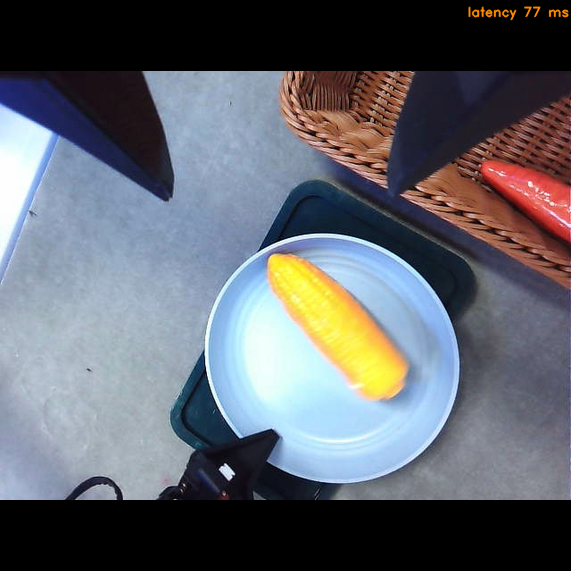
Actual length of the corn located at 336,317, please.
About 144 millimeters.
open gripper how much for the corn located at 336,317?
About 48 millimeters, judging by the image.
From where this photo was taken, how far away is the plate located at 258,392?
It's roughly 365 millimeters from the lens.
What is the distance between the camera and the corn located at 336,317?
The camera is 310 millimeters from the corn located at 336,317.
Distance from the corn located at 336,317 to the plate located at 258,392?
I'd say 110 millimeters.
